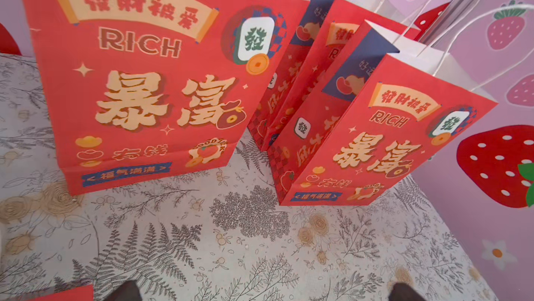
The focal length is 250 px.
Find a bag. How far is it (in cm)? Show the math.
Pixel: (160, 39)
Endpoints: (36, 55), (307, 3)
Apparent size = √((307 - 36)² + (55 - 3)²) = 276 px
Physical size ≈ 21.2 cm
Depth = focal length × physical size / apparent size = 250 × 21.2 / 276 = 19.2 cm
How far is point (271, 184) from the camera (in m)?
0.44
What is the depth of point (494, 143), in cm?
57.0
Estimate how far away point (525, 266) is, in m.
0.53
